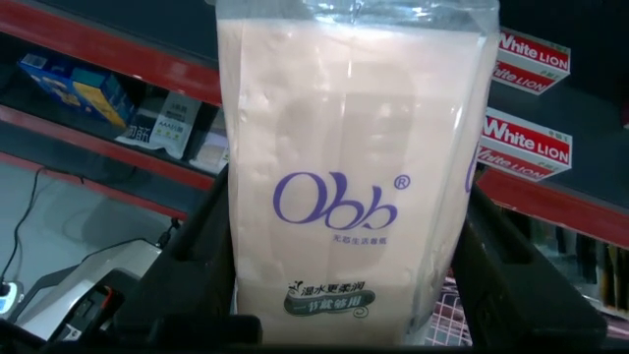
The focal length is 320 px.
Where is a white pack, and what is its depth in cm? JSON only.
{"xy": [355, 82], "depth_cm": 6.8}
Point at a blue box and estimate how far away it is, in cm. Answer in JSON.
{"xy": [84, 87], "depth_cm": 61.6}
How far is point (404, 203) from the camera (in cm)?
7.8
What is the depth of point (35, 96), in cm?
73.4
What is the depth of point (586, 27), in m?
0.419
